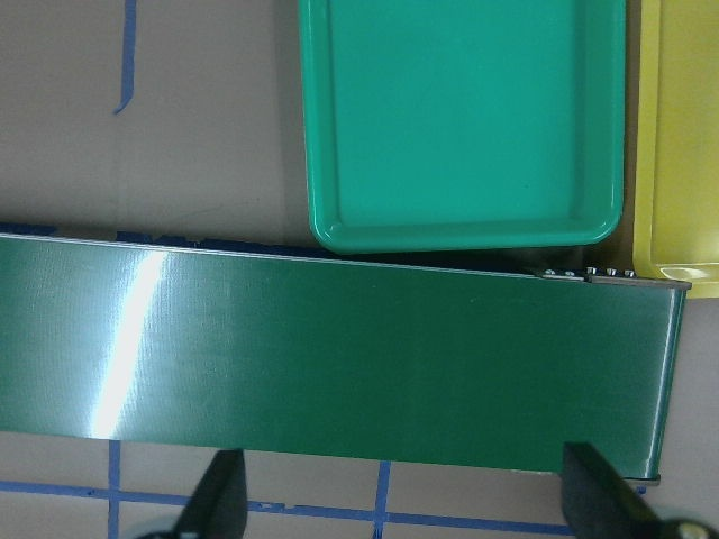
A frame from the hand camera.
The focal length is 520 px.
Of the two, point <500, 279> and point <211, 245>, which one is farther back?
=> Point <211, 245>
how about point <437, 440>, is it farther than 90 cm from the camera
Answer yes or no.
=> No
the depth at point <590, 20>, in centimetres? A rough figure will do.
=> 42 cm
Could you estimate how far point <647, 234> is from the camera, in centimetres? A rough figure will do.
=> 42 cm
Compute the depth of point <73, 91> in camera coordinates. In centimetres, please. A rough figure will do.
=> 43 cm
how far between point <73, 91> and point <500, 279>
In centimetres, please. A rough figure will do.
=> 38 cm
